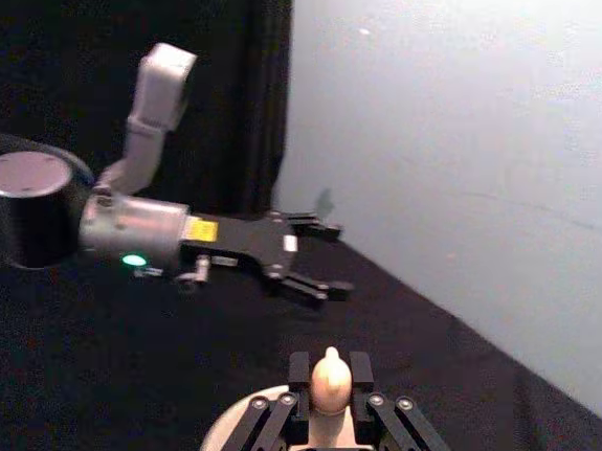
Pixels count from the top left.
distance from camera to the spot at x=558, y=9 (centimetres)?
42.5 centimetres from the camera.
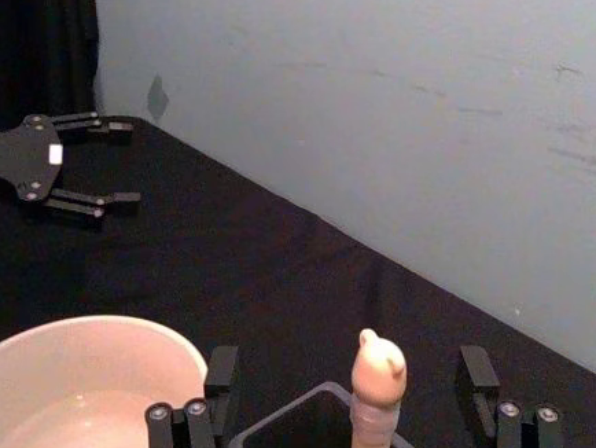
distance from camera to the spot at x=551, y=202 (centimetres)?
41.0 centimetres from the camera.
